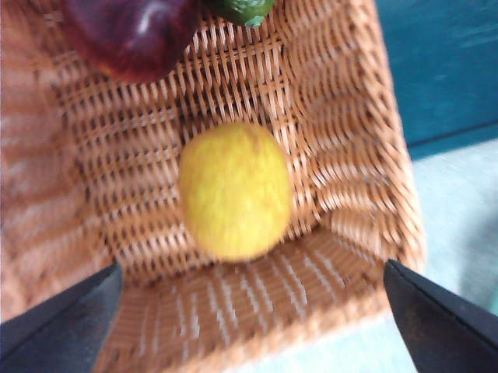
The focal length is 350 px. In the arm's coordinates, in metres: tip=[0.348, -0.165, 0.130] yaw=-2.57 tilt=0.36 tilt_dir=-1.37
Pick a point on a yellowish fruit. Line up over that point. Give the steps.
Yellowish fruit: pixel (236, 190)
Where the gripper would land: (244, 246)
Error right in the image: about -0.004 m
Error up in the image: about 0.027 m
Image right, in the arm's axes = (cos(yaw), sin(yaw)) = (cos(-2.57), sin(-2.57)) = (-0.841, -0.541)
Image up, in the arm's axes = (-sin(yaw), cos(yaw)) = (0.541, -0.841)
Move = error right * image right + error up * image up = -0.004 * (-0.841, -0.541) + 0.027 * (0.541, -0.841) = (0.018, -0.021) m
Target = tip + move = (0.348, -0.165) + (0.018, -0.021) = (0.366, -0.186) m
Length of the move = sqrt(0.018^2 + (-0.021)^2) = 0.028 m
Lined up already (within 0.02 m)? 0.028 >= 0.02, so no
